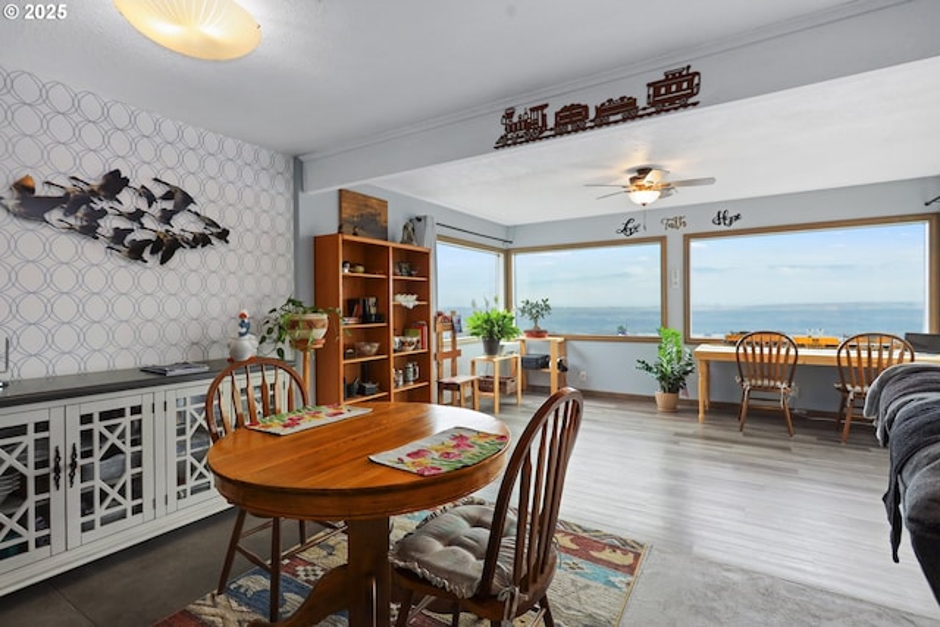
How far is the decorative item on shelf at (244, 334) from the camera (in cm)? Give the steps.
Edges: (243, 310), (242, 361)
Actual span: about 31.5 cm
Span in the image = sqrt((243 - 242)^2 + (361 - 310)^2) = 51 px
Focal length: about 470 px
Depth = focal length * actual span / span in the image = 470 * 31.5 / 51 = 290.3 cm
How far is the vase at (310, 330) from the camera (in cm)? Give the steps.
Edges: (286, 329), (328, 329)
Actual span: about 27.4 cm
Span in the image = 328 - 286 = 42 px
Depth = focal length * actual span / span in the image = 470 * 27.4 / 42 = 306.6 cm
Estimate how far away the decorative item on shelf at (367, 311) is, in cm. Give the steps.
Edges: (344, 314), (385, 314)
Actual span: about 34.3 cm
Span in the image = 385 - 344 = 41 px
Depth = focal length * actual span / span in the image = 470 * 34.3 / 41 = 393.2 cm
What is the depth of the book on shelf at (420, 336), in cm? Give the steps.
Edges: (417, 321), (417, 349)
Actual span: about 27.3 cm
Span in the image = 349 - 321 = 28 px
Depth = focal length * actual span / span in the image = 470 * 27.3 / 28 = 458.2 cm
